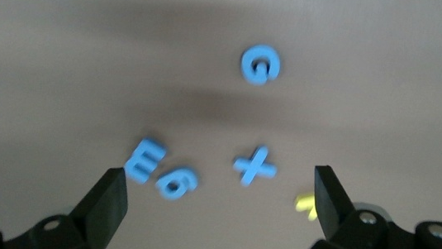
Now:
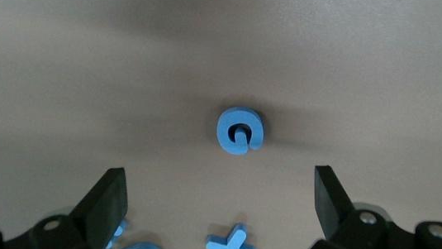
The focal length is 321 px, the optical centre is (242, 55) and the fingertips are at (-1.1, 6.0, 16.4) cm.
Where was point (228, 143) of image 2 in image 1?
[250, 75]
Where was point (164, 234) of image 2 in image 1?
[198, 157]
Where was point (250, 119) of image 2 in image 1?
[270, 53]
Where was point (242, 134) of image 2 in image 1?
[263, 67]
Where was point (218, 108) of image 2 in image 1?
[242, 47]
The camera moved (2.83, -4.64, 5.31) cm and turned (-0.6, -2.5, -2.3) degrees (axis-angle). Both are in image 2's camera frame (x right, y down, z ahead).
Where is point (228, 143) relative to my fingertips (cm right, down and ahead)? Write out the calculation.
Match in image 1: (250, 75)
Lens distortion: small
Corrected for the turn = (250, 75) rotated by (0.6, 2.5, 2.3) degrees = (263, 72)
Parallax in y = 72 - 143 = -71 px
Pixels from centre = 72 - 55 = 17 px
Depth = (focal length * move down - pixels from centre * move ahead) / parallax = (321 * (-4.64) - 17 * 5.31) / (-71) = (-1489.44 - 90.27) / (-71) = -1579.71 / (-71) = 22.2 cm
Right of the camera = (x - centre x) * depth / focal length = (228 - 242) * 22.2 / 321 = -1.0 cm
Down from the camera = (y - centre y) * depth / focal length = (143 - 55) * 22.2 / 321 = 6.1 cm
From the fingertips = (right, down, depth) - fingertips = (-1.0, 6.1, 22.2) - (-1.1, 6.0, 16.4) = (0.1, 0.1, 5.8) cm
Is that point where the fingertips would close? no
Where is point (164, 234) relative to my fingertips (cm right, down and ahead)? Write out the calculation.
Match in image 1: (198, 157)
Lens distortion: small
Corrected for the turn = (198, 157) rotated by (0.6, 2.5, 2.3) degrees = (208, 151)
Parallax in y = 151 - 234 = -83 px
Pixels from centre = 151 - 55 = 96 px
Depth = (focal length * move down - pixels from centre * move ahead) / parallax = (321 * (-4.64) - 96 * 5.31) / (-83) = (-1489.44 - 509.76) / (-83) = -1999.2 / (-83) = 24.1 cm
Right of the camera ~ -5.9 cm
Down from the camera ~ 13.6 cm
From the fingertips = (right, down, depth) - fingertips = (-5.9, 13.6, 24.1) - (-1.1, 6.0, 16.4) = (-4.8, 7.6, 7.7) cm
Is that point where the fingertips would close? no
